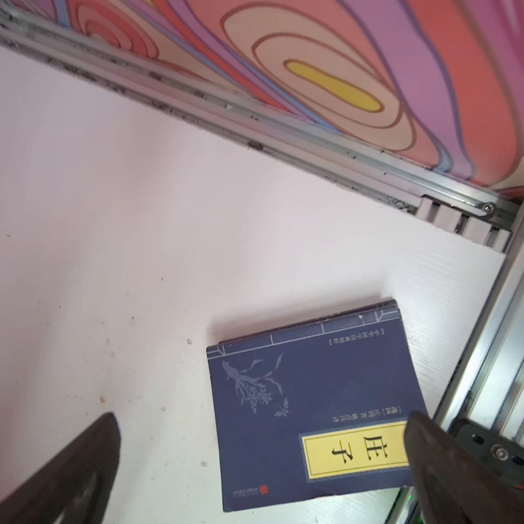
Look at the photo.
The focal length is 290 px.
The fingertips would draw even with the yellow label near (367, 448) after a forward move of 9.7 cm.
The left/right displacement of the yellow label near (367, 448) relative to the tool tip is 8.8 cm right.
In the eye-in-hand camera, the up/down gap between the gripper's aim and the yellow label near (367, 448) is 16.0 cm down.
